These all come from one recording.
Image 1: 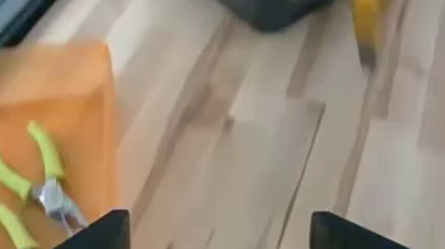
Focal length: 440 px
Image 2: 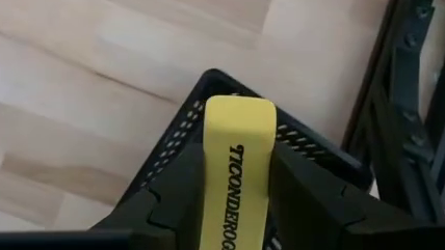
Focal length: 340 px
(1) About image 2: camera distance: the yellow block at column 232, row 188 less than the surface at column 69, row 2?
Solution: Yes.
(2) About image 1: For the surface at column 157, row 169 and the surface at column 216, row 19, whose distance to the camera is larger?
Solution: The surface at column 216, row 19 is further.
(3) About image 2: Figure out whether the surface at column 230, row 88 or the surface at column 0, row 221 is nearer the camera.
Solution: The surface at column 230, row 88 is closer to the camera.
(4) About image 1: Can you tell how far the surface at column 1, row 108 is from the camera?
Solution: Looks like 17.8 in.
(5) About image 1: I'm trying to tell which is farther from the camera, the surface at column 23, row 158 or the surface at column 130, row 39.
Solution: Probably the surface at column 130, row 39.
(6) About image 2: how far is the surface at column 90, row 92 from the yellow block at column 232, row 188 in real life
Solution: Just about 6.5 in.
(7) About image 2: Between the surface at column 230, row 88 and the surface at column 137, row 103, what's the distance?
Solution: Looks like 3.1 in.
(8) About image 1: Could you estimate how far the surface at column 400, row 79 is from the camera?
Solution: 18.5 in from the camera.
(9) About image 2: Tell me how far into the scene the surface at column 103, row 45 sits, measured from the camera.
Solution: Close to 9.0 in.
